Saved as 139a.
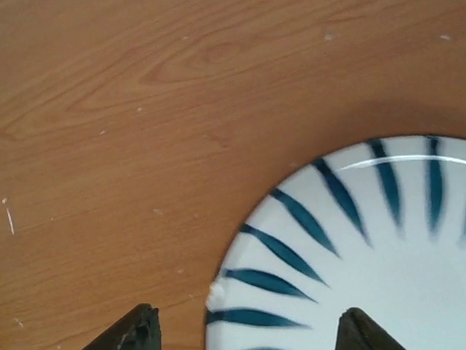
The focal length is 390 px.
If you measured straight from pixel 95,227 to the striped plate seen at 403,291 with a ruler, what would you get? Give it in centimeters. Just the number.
21.7
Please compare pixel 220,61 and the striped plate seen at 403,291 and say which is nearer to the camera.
striped plate seen at 403,291
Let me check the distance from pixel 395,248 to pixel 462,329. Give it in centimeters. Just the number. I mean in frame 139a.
4.6
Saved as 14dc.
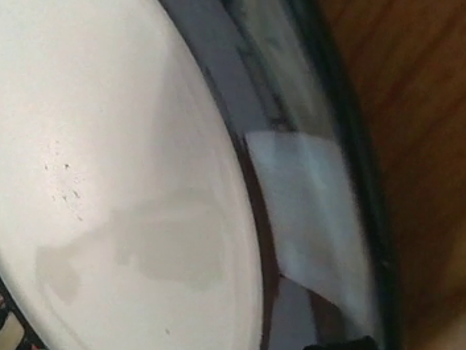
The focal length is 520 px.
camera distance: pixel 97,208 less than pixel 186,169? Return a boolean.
False
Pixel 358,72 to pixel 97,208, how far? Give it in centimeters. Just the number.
8.7
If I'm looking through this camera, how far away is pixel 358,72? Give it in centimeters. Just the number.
8.9
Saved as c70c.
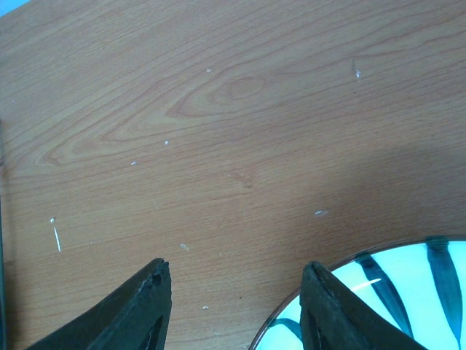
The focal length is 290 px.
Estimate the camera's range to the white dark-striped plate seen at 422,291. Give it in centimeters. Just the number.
12.4
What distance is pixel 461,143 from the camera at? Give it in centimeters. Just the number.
16.9
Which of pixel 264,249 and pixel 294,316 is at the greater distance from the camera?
pixel 264,249
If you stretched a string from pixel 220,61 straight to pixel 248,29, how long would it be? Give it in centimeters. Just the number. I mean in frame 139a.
3.3
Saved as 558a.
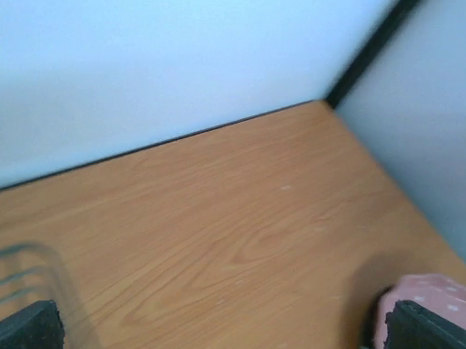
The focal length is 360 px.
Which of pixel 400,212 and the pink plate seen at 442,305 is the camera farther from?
pixel 400,212
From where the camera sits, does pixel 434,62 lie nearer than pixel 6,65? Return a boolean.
False
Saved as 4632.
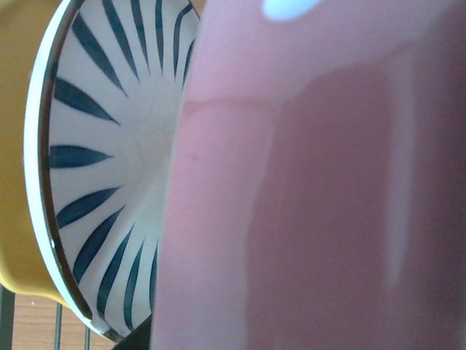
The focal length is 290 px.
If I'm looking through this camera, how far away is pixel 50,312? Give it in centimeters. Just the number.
29.3
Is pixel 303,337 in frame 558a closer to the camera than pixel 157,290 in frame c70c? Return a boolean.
False
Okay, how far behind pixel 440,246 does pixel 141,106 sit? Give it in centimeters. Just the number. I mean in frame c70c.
13.4
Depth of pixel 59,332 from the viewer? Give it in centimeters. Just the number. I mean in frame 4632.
28.9
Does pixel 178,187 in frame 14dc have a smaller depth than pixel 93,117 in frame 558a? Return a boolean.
True
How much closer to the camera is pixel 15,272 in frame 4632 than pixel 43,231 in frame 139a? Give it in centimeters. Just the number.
18.9
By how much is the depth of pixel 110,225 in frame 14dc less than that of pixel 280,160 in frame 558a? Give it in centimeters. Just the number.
42.5
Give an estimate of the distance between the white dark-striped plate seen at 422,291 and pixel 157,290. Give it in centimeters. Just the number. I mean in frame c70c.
11.5
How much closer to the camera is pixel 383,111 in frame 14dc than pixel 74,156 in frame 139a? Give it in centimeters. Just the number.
22.9
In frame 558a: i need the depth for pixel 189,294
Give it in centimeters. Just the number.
39.5
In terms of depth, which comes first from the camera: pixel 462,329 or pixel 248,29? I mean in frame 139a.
pixel 462,329
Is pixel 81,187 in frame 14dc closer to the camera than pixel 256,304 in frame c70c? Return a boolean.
True
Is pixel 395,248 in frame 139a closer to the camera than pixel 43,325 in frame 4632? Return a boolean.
True
